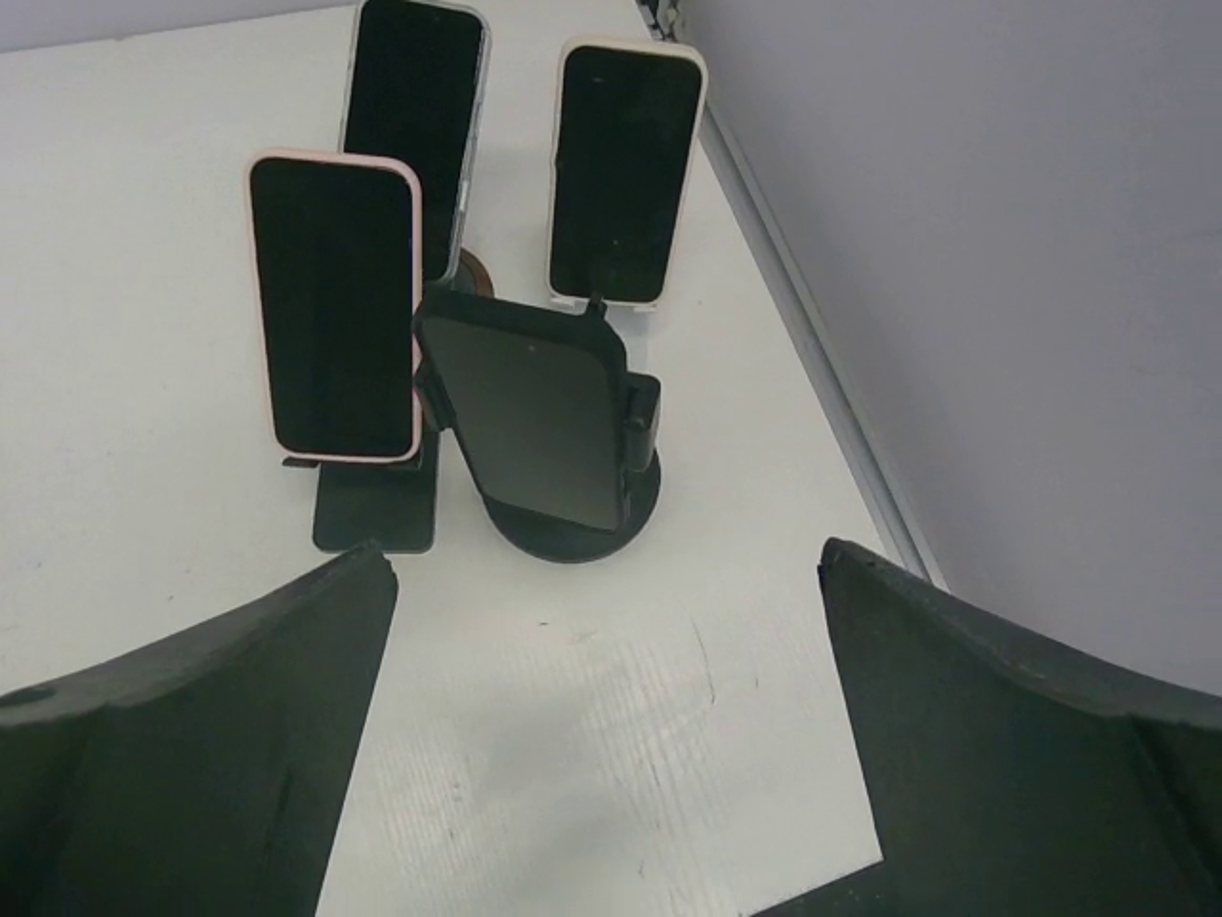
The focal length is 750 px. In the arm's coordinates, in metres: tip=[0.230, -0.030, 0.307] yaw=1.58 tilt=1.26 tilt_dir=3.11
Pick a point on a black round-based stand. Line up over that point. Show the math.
Black round-based stand: at (548, 539)
Spot straight below the gripper: (561, 688)
Error right in the image ≈ -0.009 m
Error up in the image ≈ 0.084 m
Image right, in the arm's axes = (cos(yaw), sin(yaw)) = (cos(1.58), sin(1.58)) = (-0.009, 1.000)
Image up, in the arm's axes = (-sin(yaw), cos(yaw)) = (-1.000, -0.009)
Move = error right · image right + error up · image up = -0.009 · (-0.009, 1.000) + 0.084 · (-1.000, -0.009) = (-0.084, -0.010) m
Goal = tip + move = (0.230, -0.030) + (-0.084, -0.010) = (0.146, -0.040) m
Distance to move = √((-0.084)² + (-0.010)²) = 0.085 m
Already lined up (within 0.02 m)? 0.085 ≥ 0.02, so no
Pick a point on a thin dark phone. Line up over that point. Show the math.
Thin dark phone: at (631, 104)
Spot straight below the gripper: (561, 688)
Error right in the image ≈ 0.024 m
Error up in the image ≈ 0.268 m
Image right, in the arm's axes = (cos(yaw), sin(yaw)) = (cos(1.58), sin(1.58)) = (-0.009, 1.000)
Image up, in the arm's axes = (-sin(yaw), cos(yaw)) = (-1.000, -0.009)
Move = error right · image right + error up · image up = 0.024 · (-0.009, 1.000) + 0.268 · (-1.000, -0.009) = (-0.268, 0.022) m
Goal = tip + move = (0.230, -0.030) + (-0.268, 0.022) = (-0.038, -0.008) m
Distance to move = √((-0.268)² + 0.022²) = 0.269 m
Already lined up (within 0.02 m)? 0.269 ≥ 0.02, so no
